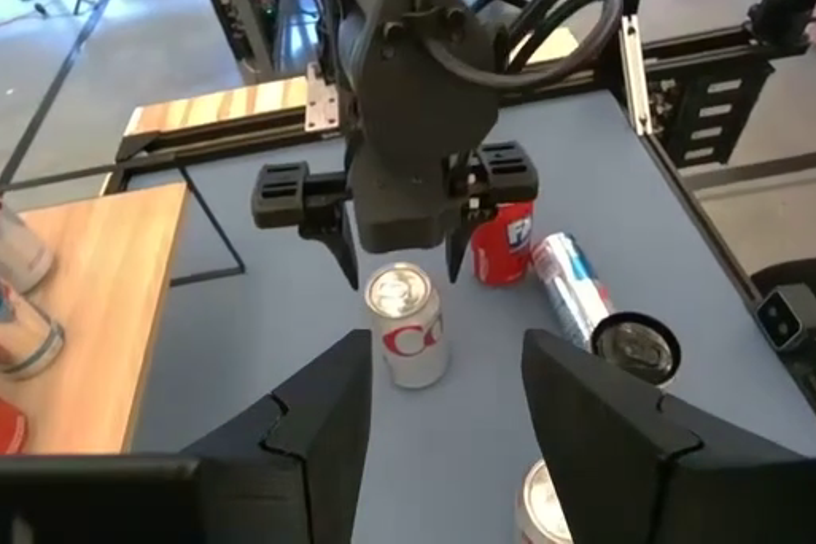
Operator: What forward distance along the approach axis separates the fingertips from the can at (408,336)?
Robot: approx. 28.1 cm
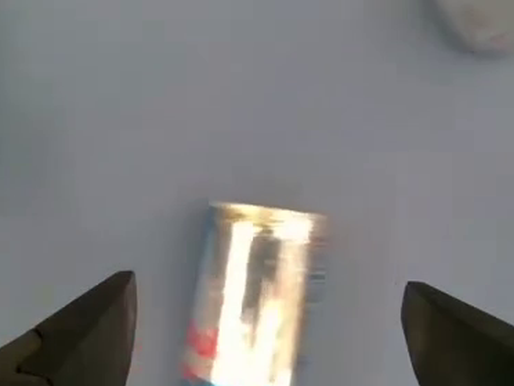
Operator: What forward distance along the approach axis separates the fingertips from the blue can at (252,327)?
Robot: approx. 4.2 cm
